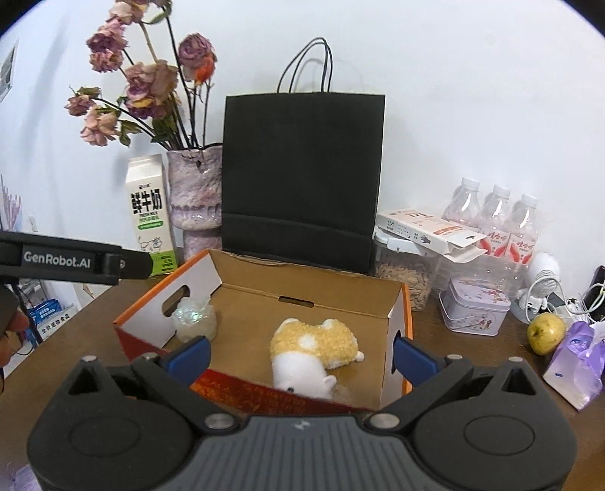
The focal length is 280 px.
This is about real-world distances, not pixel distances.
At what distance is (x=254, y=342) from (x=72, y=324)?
331 mm

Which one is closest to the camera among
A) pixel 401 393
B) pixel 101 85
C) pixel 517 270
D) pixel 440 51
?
pixel 401 393

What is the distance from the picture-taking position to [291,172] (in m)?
0.389

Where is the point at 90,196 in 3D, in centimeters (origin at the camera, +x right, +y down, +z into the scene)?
(-69.5, -24.9, 69.9)

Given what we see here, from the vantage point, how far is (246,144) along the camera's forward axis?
0.392 m

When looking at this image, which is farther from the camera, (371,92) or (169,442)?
(371,92)

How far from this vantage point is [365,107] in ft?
1.006

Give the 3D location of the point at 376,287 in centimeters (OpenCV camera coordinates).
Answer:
(10.6, 2.2, 39.9)

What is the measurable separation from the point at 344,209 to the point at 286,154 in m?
0.115

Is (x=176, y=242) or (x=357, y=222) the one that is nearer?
(x=357, y=222)

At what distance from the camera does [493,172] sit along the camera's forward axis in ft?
1.260

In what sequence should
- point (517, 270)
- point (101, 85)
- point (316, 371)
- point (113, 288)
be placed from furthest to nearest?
point (101, 85), point (113, 288), point (517, 270), point (316, 371)

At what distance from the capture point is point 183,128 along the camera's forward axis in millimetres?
422

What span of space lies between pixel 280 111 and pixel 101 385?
1.298 ft

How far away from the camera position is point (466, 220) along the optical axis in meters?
0.404

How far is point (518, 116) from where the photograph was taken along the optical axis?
31.9 centimetres

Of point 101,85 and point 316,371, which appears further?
point 101,85

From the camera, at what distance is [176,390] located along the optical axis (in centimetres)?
6.6

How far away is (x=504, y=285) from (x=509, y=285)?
0.51 inches

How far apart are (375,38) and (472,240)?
36.8 centimetres

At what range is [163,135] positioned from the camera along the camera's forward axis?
41.1cm

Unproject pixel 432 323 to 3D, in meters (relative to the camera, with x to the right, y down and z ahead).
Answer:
(0.207, 0.081, 0.411)

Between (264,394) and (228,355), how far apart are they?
0.422 ft
